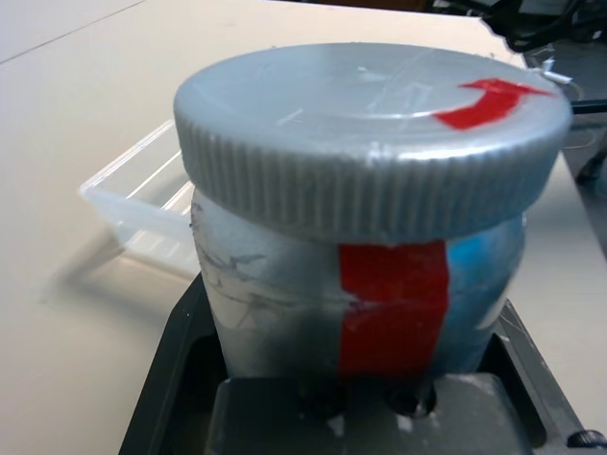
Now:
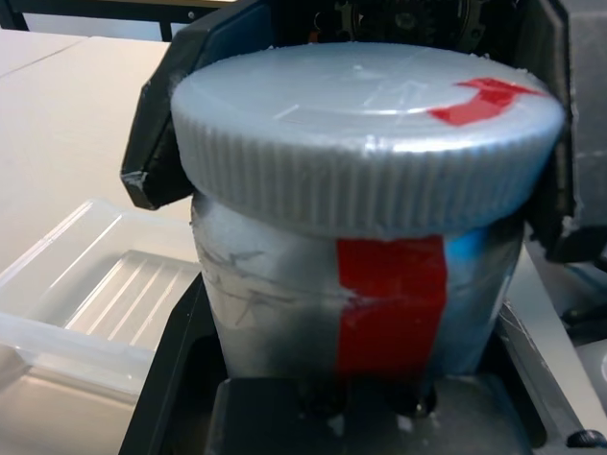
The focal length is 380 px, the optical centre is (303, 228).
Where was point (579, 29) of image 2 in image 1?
out of view
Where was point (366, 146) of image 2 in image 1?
moved
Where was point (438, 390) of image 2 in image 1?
on the gripper
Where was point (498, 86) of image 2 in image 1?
on the gripper
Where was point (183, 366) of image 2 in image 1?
on the gripper
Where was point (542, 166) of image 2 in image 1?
on the gripper
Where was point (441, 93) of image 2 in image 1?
on the gripper
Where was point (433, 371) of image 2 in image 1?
on the gripper
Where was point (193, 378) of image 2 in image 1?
on the gripper
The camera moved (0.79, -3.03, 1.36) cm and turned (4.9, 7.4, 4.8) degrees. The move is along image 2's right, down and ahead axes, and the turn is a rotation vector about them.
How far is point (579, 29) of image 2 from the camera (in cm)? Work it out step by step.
Same point in image 1: out of view, so can't triangulate
Estimated depth ≈ 5.9 cm
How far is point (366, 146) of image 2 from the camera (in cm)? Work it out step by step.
Same point in image 1: it moved, so can't triangulate
Estimated depth ≈ 4.9 cm
